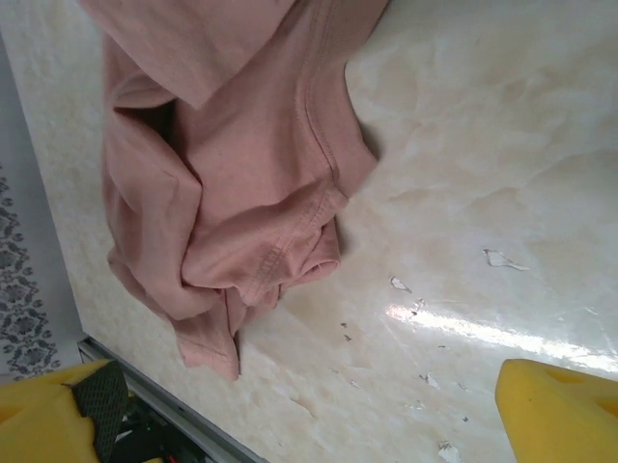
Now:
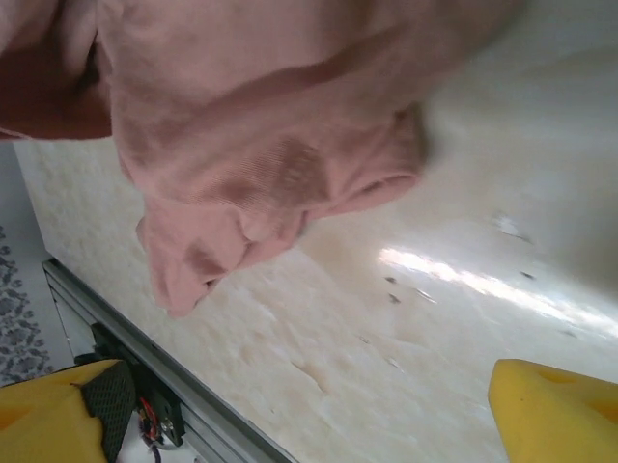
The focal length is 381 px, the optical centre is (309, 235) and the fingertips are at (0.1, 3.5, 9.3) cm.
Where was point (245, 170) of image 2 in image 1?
[240, 263]
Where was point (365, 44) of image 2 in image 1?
[300, 192]
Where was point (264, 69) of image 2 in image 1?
[246, 206]
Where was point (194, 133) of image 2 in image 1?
[211, 244]
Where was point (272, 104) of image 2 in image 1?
[252, 226]
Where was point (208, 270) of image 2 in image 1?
[223, 332]
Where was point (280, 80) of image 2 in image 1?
[256, 212]
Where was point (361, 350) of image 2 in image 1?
[334, 379]
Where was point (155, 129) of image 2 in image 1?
[186, 242]
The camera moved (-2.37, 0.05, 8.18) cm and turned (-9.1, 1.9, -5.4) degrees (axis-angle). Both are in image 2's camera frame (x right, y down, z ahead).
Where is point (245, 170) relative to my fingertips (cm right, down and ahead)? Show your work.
Match in image 1: (240, 263)
Lens distortion: small
Corrected for the turn = (240, 263) rotated by (9.1, -1.9, 5.4) degrees = (227, 195)
Parallax in y = 195 - 170 = 25 px
Pixels from centre = 195 - 235 = -40 px
Depth = (focal length × move down - pixels from centre × move ahead) / parallax = (381 × 0.05 - (-40) × 8.18) / 25 = (19.05 - (-327.2)) / 25 = 346.25 / 25 = 13.8 cm
Right of the camera = (x - centre x) × depth / focal length = (245 - 309) × 13.8 / 381 = -2.3 cm
Down from the camera = (y - centre y) × depth / focal length = (170 - 235) × 13.8 / 381 = -2.4 cm
Offset = (right, down, depth) - fingertips = (-2.3, -2.4, 13.8) - (0.1, 3.5, 9.3) = (-2.4, -5.9, 4.5) cm
Between the fingers? no
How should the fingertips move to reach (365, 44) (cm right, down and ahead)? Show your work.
Match in image 1: (300, 192)
Lens distortion: small
Corrected for the turn = (300, 192) rotated by (9.1, -1.9, 5.4) degrees = (294, 128)
Parallax in y = 128 - 44 = 84 px
Pixels from centre = 128 - 235 = -107 px
Depth = (focal length × move down - pixels from centre × move ahead) / parallax = (381 × 0.05 - (-107) × 8.18) / 84 = (19.05 - (-875.26)) / 84 = 894.31 / 84 = 10.6 cm
Right of the camera = (x - centre x) × depth / focal length = (365 - 309) × 10.6 / 381 = 1.6 cm
Down from the camera = (y - centre y) × depth / focal length = (44 - 235) × 10.6 / 381 = -5.3 cm
Offset = (right, down, depth) - fingertips = (1.6, -5.3, 10.6) - (0.1, 3.5, 9.3) = (1.5, -8.8, 1.3) cm
Between the fingers? no
